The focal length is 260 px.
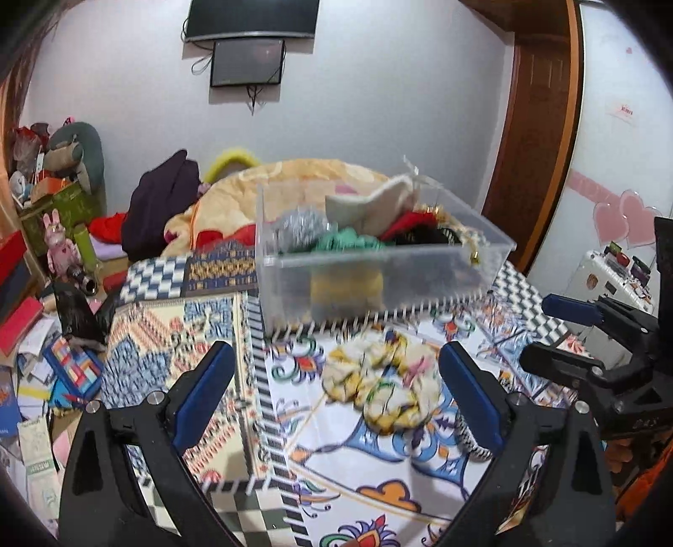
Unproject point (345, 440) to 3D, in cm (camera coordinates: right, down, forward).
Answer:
(0.6, 11.0, 14.3)

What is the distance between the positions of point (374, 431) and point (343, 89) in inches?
65.66

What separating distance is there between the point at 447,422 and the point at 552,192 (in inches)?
55.48

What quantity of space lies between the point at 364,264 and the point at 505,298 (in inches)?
8.46

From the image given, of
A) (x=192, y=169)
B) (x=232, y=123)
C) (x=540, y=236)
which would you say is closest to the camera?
(x=192, y=169)

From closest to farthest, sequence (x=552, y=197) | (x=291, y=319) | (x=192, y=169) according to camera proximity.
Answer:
(x=291, y=319) → (x=192, y=169) → (x=552, y=197)

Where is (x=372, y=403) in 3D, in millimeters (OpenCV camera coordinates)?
(23, 84, 150)

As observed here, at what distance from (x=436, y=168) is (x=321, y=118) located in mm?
1007

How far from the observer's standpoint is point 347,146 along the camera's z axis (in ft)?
5.023

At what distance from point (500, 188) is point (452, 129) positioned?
0.713 meters

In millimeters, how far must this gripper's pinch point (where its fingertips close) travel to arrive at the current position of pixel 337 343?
81

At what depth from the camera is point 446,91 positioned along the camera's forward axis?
4.739 feet

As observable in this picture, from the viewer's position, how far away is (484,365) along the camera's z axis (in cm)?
19.3

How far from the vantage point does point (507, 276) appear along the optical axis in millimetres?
311

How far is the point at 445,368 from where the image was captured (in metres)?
0.101

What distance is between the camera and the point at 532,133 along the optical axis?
1408 mm

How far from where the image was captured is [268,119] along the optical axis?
1279mm

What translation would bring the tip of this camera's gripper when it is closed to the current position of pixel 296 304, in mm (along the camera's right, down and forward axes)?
(-31, -10, 65)

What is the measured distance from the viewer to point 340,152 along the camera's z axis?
5.060 ft

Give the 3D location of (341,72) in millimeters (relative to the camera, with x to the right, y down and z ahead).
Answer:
(28, -1199, 1220)

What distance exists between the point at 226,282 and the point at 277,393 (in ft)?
0.448

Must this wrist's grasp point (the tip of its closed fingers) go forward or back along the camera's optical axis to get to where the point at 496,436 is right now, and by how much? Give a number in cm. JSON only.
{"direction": "back", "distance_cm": 7.8}

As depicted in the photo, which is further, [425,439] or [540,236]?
[540,236]

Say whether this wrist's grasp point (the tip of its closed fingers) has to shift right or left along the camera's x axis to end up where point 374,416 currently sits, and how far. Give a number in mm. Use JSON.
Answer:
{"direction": "right", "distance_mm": 24}

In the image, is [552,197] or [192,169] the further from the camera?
[552,197]

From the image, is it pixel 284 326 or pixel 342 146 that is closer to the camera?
pixel 284 326

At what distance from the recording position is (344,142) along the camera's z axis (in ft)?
4.946
